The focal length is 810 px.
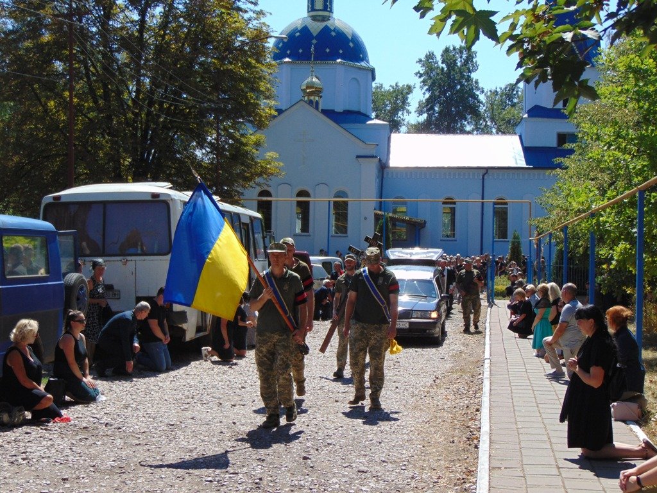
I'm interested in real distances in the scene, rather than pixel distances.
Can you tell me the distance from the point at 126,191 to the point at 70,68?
735 centimetres

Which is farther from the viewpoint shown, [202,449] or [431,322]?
[431,322]

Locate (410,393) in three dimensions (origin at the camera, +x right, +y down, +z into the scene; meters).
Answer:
(1.13, 2.02, 11.22)

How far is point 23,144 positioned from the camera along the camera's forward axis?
28.2 m

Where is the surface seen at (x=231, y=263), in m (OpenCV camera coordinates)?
(-0.99, 0.17, 8.25)

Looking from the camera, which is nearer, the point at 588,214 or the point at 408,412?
the point at 408,412

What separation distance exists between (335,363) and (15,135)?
1922cm

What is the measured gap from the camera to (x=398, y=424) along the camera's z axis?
898 cm

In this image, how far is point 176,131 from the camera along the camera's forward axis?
3078 centimetres

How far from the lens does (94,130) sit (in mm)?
28250

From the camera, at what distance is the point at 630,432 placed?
26.4 ft

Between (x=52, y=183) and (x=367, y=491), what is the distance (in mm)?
24303

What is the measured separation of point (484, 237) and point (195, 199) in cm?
4595

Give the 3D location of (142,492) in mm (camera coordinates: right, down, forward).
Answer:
(-1424, 1875, 6219)

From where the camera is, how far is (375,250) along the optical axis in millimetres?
9812

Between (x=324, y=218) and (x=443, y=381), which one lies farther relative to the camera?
(x=324, y=218)

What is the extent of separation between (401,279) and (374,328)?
9785 millimetres

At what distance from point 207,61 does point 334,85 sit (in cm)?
2773

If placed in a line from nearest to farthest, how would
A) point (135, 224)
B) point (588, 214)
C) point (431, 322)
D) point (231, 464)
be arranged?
point (231, 464)
point (588, 214)
point (135, 224)
point (431, 322)

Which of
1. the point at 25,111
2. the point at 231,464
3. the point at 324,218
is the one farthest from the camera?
the point at 324,218

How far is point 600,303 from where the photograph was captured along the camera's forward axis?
2469 cm

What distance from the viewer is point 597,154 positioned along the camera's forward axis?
55.0ft

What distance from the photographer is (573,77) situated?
18.0ft
